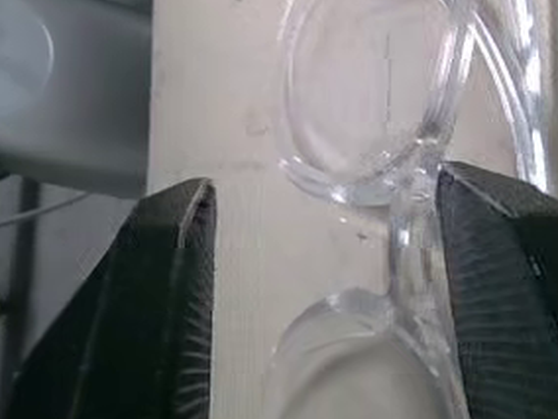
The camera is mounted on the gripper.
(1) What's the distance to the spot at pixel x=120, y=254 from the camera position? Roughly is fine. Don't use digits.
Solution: eight centimetres
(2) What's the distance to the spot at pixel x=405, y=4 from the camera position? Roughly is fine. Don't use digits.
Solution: thirteen centimetres
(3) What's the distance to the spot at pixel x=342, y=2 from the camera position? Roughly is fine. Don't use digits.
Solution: fourteen centimetres
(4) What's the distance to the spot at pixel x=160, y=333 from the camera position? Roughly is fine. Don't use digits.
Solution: seven centimetres
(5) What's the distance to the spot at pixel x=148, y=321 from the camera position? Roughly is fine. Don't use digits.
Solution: seven centimetres
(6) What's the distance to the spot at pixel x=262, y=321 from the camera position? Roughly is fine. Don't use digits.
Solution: thirteen centimetres
